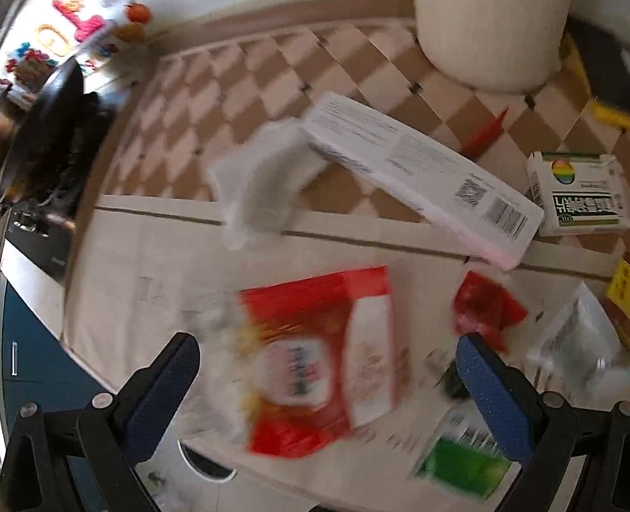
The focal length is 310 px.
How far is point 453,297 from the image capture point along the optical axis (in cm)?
20.7

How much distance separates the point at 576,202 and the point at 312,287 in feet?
0.736

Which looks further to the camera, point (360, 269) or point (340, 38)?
point (340, 38)

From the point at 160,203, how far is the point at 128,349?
0.572 feet

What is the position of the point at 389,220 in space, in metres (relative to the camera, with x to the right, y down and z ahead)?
(0.058, -0.028, 0.235)

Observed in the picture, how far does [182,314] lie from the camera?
27.5 cm

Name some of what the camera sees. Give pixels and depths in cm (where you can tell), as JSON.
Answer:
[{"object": "red snack bag", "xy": [325, 360], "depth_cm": 22.1}, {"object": "pale table", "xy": [133, 265], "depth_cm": 31.4}, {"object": "green packet", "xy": [468, 455], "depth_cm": 17.2}, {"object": "small red wrapper", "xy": [485, 304], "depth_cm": 18.9}, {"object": "long white box", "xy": [420, 179], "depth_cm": 19.9}, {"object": "crumpled clear wrapper", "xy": [256, 183]}]

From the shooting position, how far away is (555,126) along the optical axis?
20.1 cm

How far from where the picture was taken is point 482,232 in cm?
18.0

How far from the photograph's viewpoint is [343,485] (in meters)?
0.195

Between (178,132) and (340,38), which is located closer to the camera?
(340,38)

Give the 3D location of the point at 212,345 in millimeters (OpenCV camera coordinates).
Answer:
(-92, 81, 255)

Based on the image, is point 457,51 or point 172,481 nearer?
point 457,51

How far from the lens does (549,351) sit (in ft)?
0.564

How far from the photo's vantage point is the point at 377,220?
0.238m

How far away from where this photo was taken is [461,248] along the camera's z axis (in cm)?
21.2

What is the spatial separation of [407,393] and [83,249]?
455 mm

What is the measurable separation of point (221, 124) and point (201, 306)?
20.7cm
